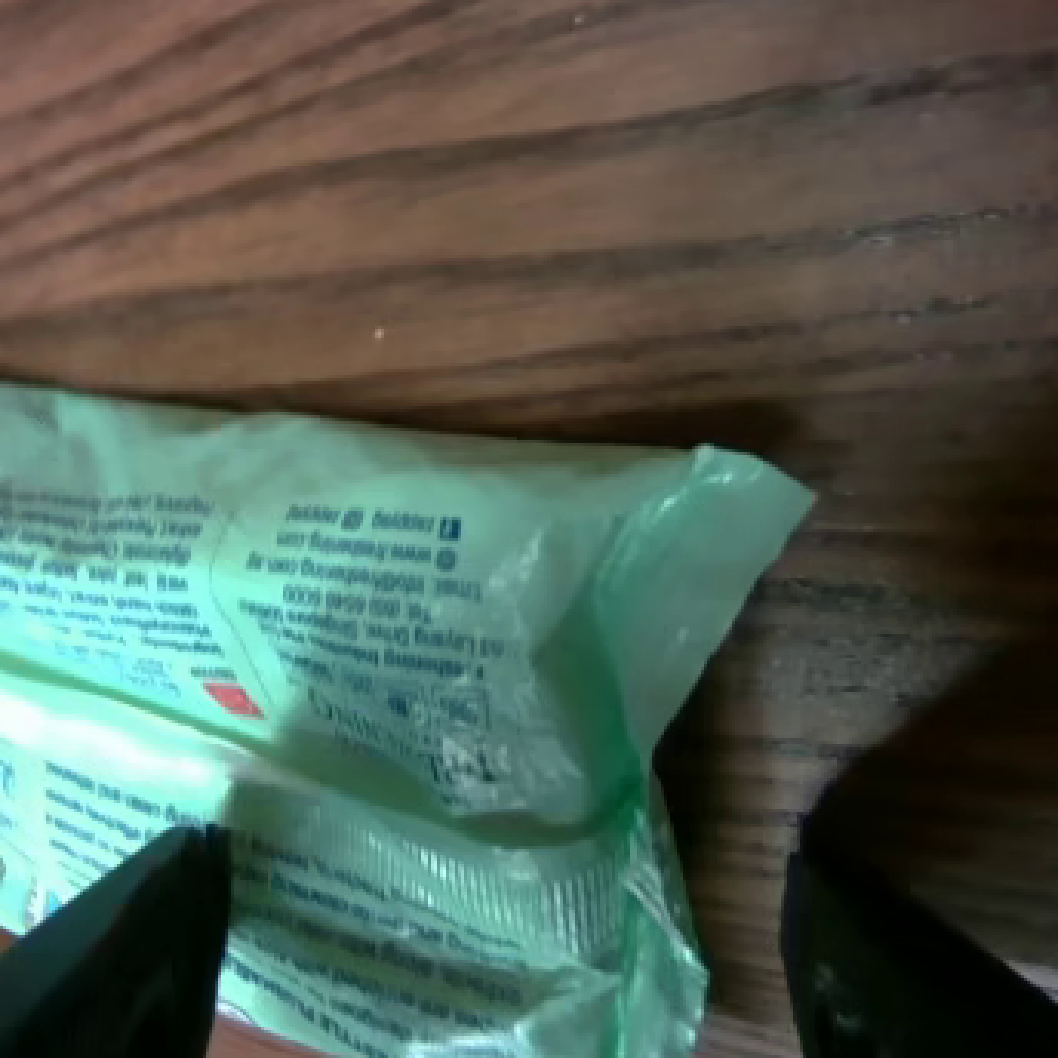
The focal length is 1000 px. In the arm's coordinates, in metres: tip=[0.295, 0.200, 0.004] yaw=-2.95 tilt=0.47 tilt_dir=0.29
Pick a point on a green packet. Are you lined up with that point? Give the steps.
Green packet: pixel (275, 662)
Going straight down, the gripper lands at: (506, 884)
Gap right in the picture ≈ -0.021 m
Gap up in the picture ≈ 0.022 m
Picture right, in the arm's axes = (cos(yaw), sin(yaw)) = (cos(-2.95), sin(-2.95)) = (-0.982, -0.190)
Picture up, in the arm's axes = (-sin(yaw), cos(yaw)) = (0.190, -0.982)
Move = gap right × picture right + gap up × picture up = -0.021 × (-0.982, -0.190) + 0.022 × (0.190, -0.982) = (0.025, -0.018) m
Goal = tip + move = (0.295, 0.200) + (0.025, -0.018) = (0.320, 0.182) m
Length of the move = √(0.025² + (-0.018)²) = 0.031 m
Lined up (within 0.02 m)? 0.031 ≥ 0.02, so no
